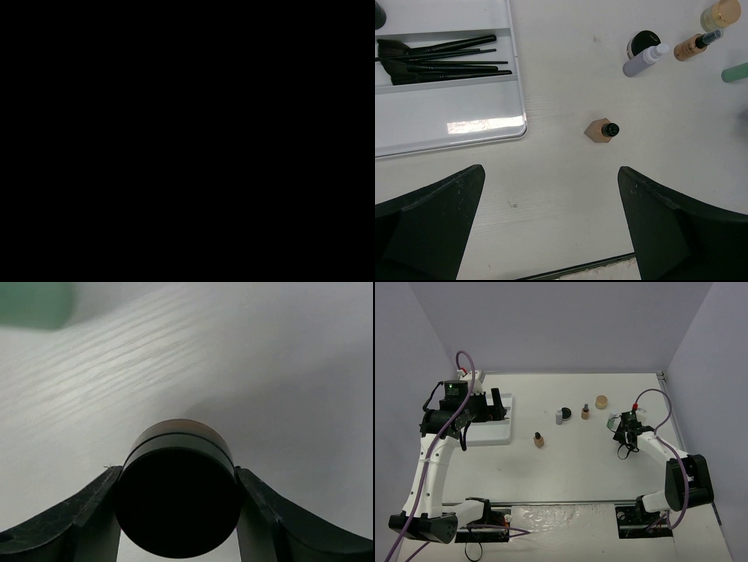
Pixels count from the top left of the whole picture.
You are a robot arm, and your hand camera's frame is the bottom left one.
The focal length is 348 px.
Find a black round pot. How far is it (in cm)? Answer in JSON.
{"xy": [177, 499], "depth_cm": 12.3}
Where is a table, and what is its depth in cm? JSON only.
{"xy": [296, 349], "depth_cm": 16.5}
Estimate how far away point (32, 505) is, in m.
0.197
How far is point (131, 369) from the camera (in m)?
0.174
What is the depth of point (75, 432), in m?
0.185
